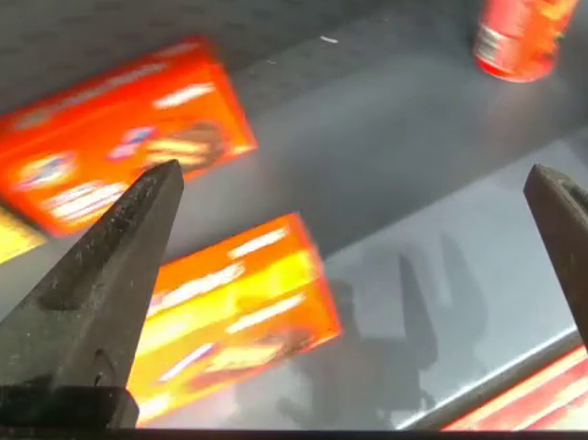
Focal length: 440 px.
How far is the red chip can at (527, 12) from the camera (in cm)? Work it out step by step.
Physical span ≈ 6.4 cm
Edges: (487, 4), (568, 21)
Apparent span = sqrt((568 - 487)^2 + (21 - 4)^2) = 83 px
Depth = focal length * physical span / apparent span = 440 * 6.4 / 83 = 33.9 cm
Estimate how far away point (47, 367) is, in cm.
6.6
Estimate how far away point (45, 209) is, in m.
0.348
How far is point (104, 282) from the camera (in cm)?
8.1
